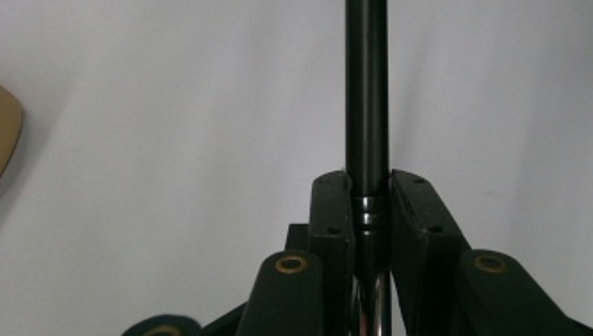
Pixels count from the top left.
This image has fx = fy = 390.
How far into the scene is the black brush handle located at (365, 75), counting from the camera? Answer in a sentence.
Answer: It's 8.7 centimeters away.
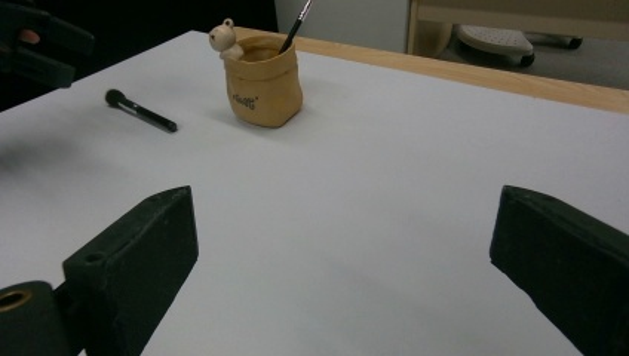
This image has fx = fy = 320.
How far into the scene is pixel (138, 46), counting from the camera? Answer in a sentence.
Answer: It's 101.6 centimeters away.
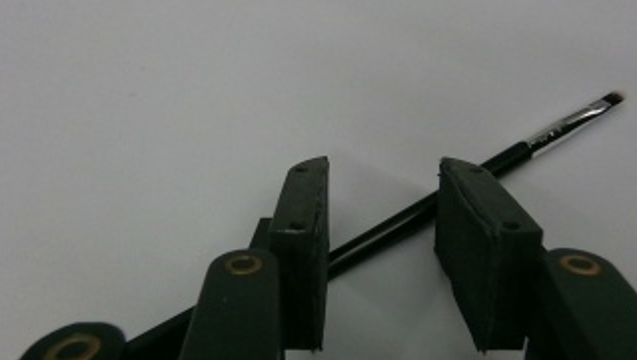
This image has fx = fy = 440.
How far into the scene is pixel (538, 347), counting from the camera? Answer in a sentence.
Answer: It's 6.7 centimeters away.
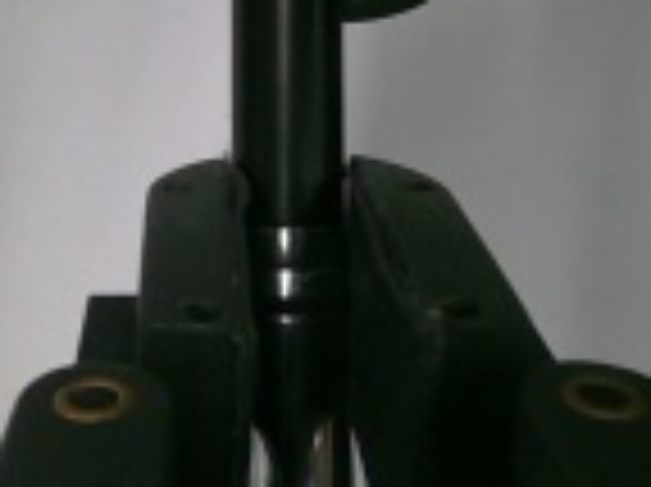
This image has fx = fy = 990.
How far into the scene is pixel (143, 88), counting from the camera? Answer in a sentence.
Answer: It's 20.9 centimeters away.
